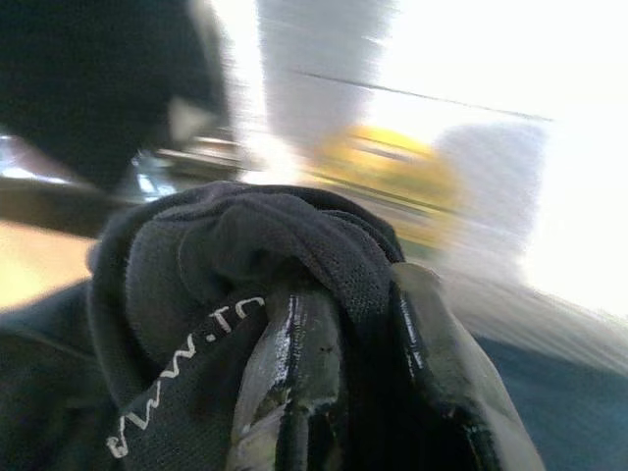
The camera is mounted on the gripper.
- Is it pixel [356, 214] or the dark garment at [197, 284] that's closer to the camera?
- the dark garment at [197, 284]
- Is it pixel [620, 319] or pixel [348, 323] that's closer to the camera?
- pixel [348, 323]
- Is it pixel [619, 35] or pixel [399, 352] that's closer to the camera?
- pixel [399, 352]
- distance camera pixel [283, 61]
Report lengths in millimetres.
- about 180 millimeters
